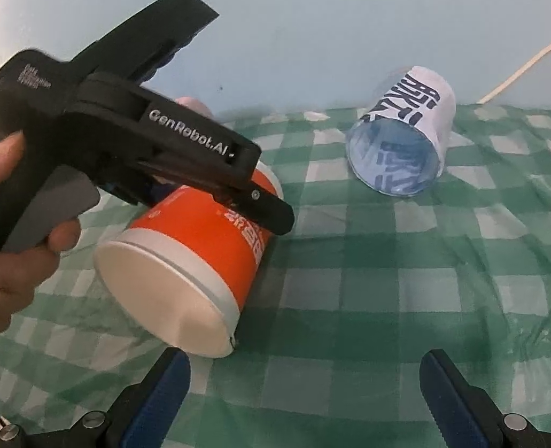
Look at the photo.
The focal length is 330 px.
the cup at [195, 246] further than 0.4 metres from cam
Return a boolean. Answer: False
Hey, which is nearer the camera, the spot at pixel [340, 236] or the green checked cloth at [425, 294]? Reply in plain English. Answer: Depth-wise, of the spot at pixel [340, 236] and the green checked cloth at [425, 294], the nearer is the green checked cloth at [425, 294].
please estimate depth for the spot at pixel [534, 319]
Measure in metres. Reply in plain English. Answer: From the lens, the spot at pixel [534, 319] is about 0.133 metres away.
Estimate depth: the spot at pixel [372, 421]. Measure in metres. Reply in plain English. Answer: The spot at pixel [372, 421] is at a depth of 0.129 metres.
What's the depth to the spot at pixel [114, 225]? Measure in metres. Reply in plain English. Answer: The z-distance from the camera to the spot at pixel [114, 225] is 0.317 metres.
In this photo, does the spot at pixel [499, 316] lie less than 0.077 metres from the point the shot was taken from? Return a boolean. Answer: False
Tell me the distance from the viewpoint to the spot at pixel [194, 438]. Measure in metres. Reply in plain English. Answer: The spot at pixel [194, 438] sits 0.145 metres from the camera.
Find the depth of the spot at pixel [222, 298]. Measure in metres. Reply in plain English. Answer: The spot at pixel [222, 298] is at a depth of 0.141 metres.
